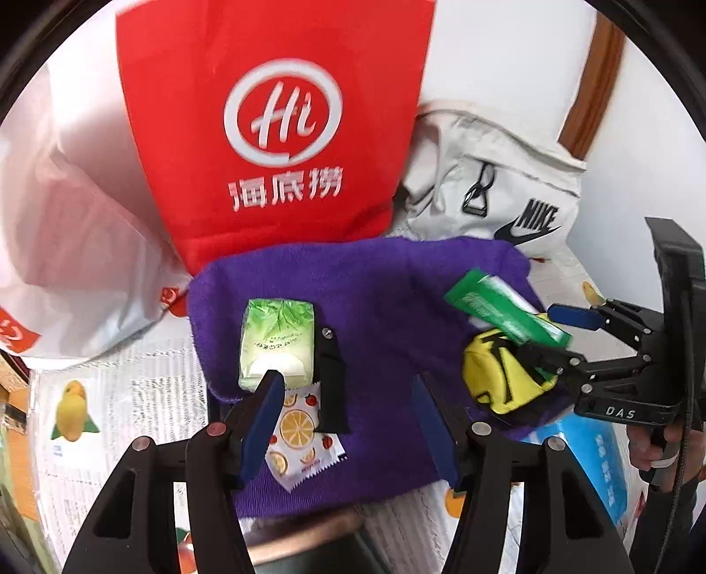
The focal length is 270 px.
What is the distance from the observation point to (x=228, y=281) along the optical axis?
0.717 ft

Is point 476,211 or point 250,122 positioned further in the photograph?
point 476,211

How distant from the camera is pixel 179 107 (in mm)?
117

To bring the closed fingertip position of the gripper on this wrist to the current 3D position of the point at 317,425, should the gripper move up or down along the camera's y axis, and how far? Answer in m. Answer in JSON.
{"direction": "down", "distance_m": 0.047}

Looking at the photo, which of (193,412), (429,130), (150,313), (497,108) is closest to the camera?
(193,412)

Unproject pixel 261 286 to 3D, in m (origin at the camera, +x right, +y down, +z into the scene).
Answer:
(-0.076, -0.018, 0.229)

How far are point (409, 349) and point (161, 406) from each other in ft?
0.729

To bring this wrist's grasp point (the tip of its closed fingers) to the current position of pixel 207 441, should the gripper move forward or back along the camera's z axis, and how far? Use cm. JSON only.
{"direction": "back", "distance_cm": 6.5}

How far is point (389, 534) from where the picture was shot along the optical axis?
0.147 m

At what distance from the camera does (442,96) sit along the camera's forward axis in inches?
10.85

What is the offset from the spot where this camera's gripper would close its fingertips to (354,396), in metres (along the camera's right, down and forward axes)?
(0.005, 0.035, 0.074)

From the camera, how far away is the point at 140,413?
169mm

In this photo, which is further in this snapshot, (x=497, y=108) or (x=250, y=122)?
(x=497, y=108)

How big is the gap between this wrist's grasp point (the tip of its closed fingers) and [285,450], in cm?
6.9

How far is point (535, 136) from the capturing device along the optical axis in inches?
9.56

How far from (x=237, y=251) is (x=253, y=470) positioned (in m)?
0.215

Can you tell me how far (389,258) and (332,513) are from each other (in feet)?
0.704

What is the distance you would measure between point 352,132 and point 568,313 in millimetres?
242

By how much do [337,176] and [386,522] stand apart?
0.918 feet

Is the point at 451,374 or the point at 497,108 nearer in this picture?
the point at 451,374

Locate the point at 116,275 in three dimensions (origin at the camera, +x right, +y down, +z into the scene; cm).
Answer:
(-19.0, -2.5, 16.1)

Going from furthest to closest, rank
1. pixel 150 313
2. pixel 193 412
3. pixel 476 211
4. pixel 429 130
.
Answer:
pixel 476 211 → pixel 429 130 → pixel 150 313 → pixel 193 412

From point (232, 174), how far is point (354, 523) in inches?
9.63

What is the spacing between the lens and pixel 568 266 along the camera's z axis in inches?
14.41

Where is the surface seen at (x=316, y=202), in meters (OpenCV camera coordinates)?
(-0.028, -0.093, 0.228)

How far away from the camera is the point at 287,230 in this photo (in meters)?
0.243

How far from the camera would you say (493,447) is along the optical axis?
63mm
